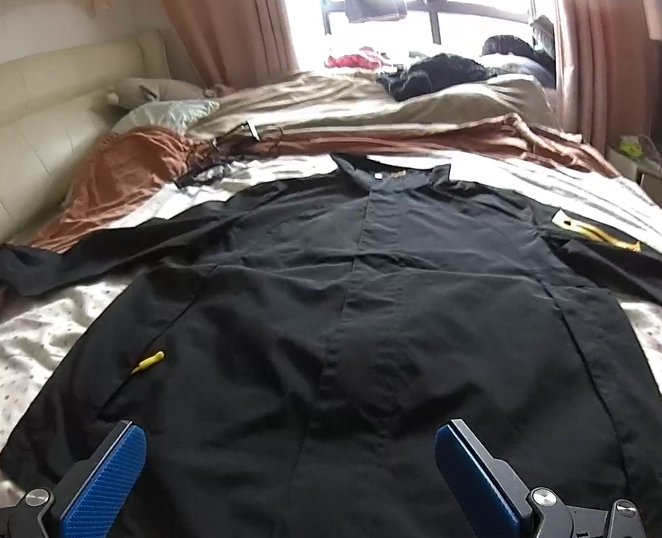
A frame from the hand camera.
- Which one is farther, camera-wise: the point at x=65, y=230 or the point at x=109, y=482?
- The point at x=65, y=230
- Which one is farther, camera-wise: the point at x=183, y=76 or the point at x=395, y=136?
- The point at x=183, y=76
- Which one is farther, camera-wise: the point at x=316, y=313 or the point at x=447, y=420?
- The point at x=316, y=313
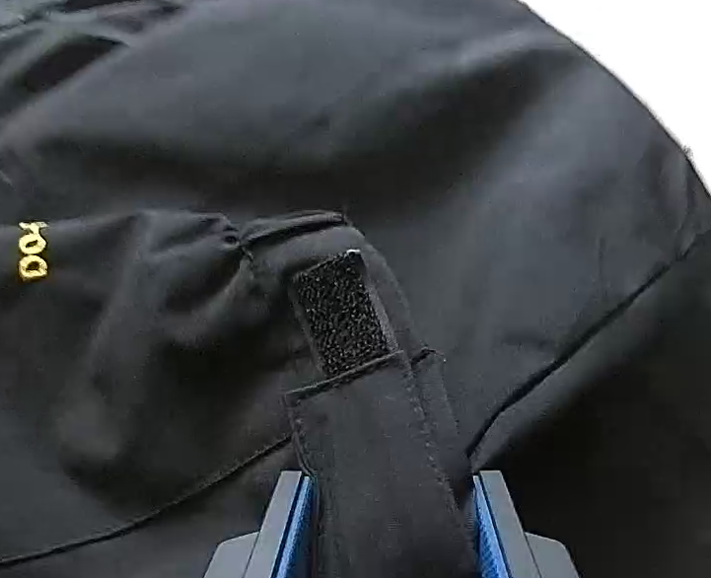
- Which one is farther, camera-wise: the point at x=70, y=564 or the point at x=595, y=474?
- The point at x=595, y=474
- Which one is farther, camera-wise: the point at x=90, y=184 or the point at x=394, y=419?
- The point at x=90, y=184
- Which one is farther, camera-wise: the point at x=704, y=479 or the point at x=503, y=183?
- The point at x=503, y=183
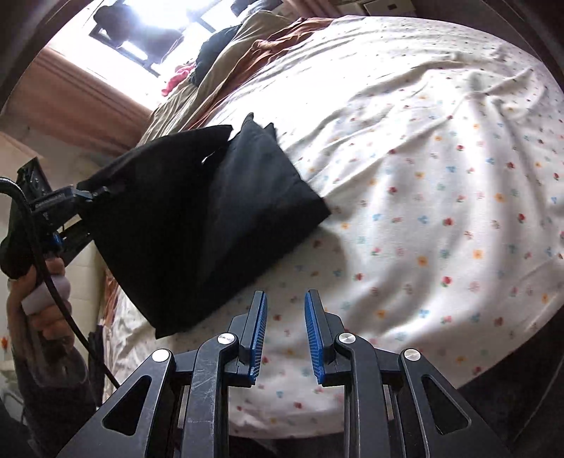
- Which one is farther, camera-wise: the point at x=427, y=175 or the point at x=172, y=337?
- The point at x=172, y=337
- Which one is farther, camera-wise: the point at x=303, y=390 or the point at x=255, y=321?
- The point at x=303, y=390
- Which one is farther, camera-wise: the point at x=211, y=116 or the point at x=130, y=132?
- The point at x=130, y=132
